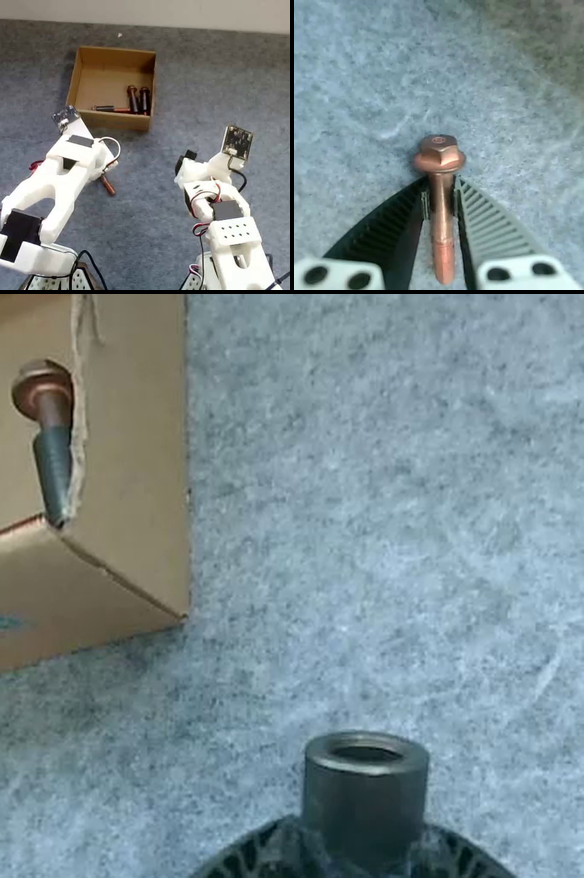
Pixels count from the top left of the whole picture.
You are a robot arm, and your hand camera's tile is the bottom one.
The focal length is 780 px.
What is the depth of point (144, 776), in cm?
20.2
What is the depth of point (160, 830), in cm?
19.5
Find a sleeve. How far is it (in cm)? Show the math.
Location: (368, 788)
Edges: (358, 864), (369, 732)
Apparent size = sqrt((369 - 358)^2 + (864 - 732)^2) = 132 px
True size ≈ 2.0 cm
Distance from the camera = focal length * true size / apparent size = 780 * 2.0 / 132 = 11.8 cm
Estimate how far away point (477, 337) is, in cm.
20.6
